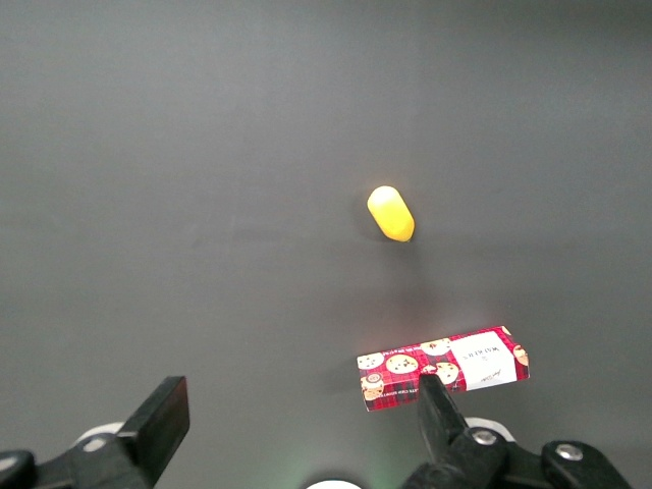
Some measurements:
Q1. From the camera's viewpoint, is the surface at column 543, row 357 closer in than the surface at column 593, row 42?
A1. no

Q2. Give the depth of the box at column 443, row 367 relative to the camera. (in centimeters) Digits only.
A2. 62.0

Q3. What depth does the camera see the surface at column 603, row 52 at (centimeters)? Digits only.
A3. 52.7

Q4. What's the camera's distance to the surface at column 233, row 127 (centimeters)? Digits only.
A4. 54.7

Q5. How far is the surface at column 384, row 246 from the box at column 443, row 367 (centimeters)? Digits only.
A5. 21.5

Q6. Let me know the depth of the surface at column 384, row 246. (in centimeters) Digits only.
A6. 59.5

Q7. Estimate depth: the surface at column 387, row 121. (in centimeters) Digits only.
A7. 54.5

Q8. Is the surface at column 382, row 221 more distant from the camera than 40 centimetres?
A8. yes

